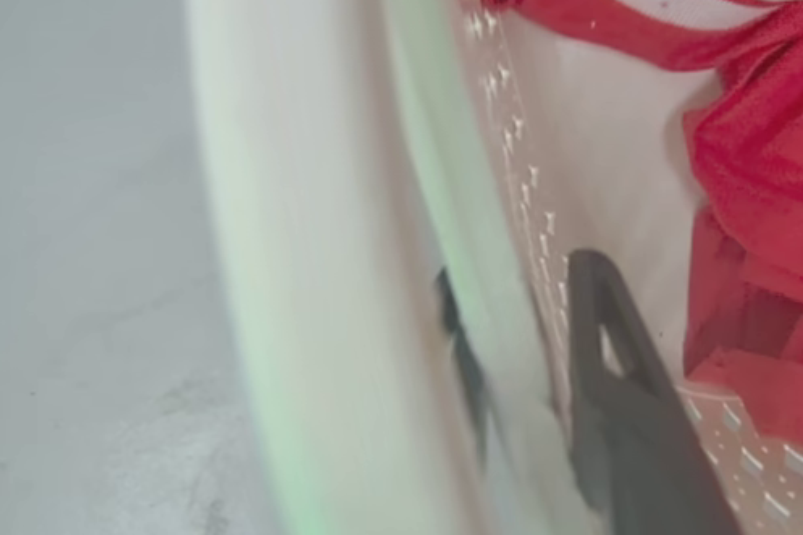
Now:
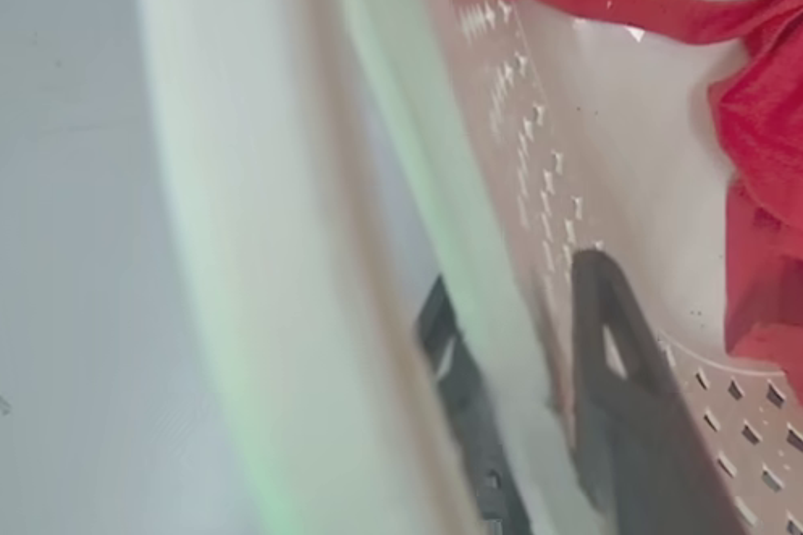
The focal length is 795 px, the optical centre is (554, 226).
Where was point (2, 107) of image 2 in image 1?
out of view
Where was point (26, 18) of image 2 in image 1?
out of view
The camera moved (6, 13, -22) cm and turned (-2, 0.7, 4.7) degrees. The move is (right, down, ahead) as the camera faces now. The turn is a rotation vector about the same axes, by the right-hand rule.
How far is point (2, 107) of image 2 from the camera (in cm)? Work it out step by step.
Same point in image 1: out of view, so can't triangulate
Depth ≈ 44.9 cm
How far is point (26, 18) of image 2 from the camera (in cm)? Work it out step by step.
Same point in image 1: out of view, so can't triangulate
Depth ≈ 44.1 cm
